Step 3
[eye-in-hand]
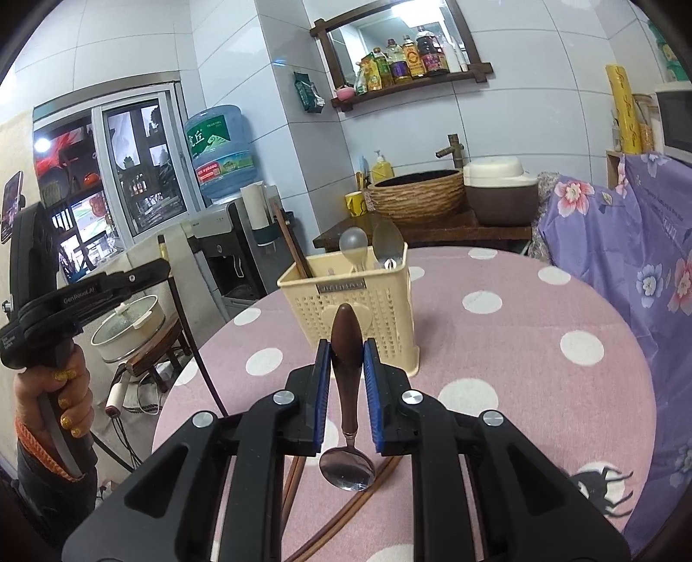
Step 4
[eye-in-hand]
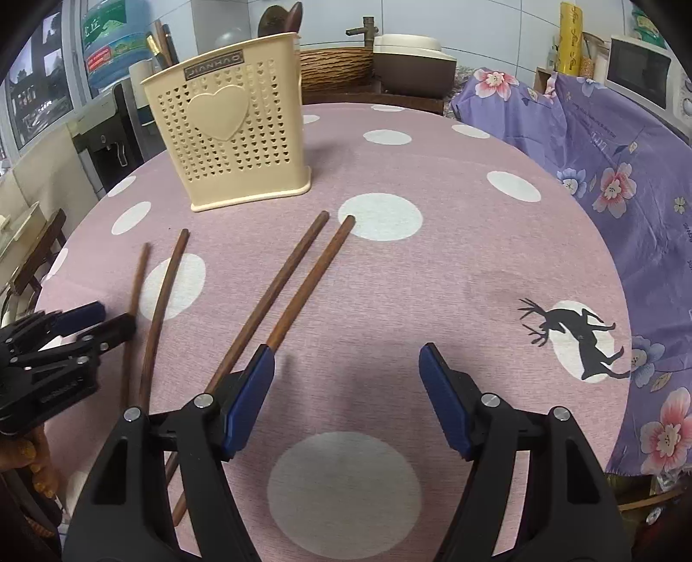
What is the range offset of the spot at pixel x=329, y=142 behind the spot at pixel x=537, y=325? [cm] 19.4 centimetres farther.
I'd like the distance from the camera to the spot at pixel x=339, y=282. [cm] About 17.2 centimetres from the camera.
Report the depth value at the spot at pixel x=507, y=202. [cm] The camera is 23.2 centimetres from the spot at pixel x=507, y=202.
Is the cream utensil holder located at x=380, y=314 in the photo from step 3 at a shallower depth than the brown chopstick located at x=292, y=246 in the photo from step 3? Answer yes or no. yes
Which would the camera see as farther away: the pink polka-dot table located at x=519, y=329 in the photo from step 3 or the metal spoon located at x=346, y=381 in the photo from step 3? Farther: the pink polka-dot table
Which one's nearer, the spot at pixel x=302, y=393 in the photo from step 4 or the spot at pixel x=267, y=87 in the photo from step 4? The spot at pixel x=302, y=393 in the photo from step 4, I think.
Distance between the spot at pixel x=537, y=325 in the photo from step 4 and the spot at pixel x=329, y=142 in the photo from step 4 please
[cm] It's about 32.9 centimetres.
